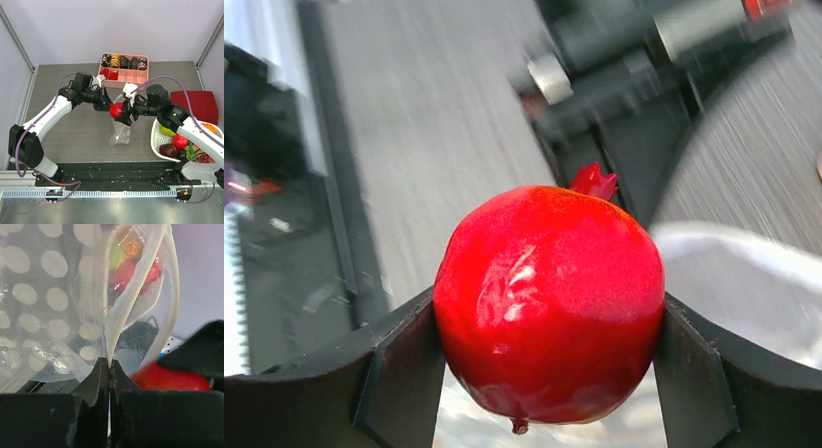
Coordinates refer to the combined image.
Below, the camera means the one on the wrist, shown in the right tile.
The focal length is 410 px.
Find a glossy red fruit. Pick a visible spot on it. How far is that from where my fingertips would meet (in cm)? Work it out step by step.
Where the fingertips would meet: pixel (552, 299), depth ~ 14.9 cm
Glossy red fruit: pixel (546, 304), depth ~ 9.9 cm
Forward = object depth - fingertip depth = 9.9 - 14.9 = -5.0 cm
Right of the fingertips ~ 0.0 cm
Down from the fingertips ~ -0.5 cm
Distance = sqrt(forward**2 + right**2 + down**2) = sqrt((-5.0)**2 + 0.0**2 + (-0.5)**2) = 5.0 cm
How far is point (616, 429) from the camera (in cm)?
37.0
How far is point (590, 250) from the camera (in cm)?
10.8
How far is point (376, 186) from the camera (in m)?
0.452
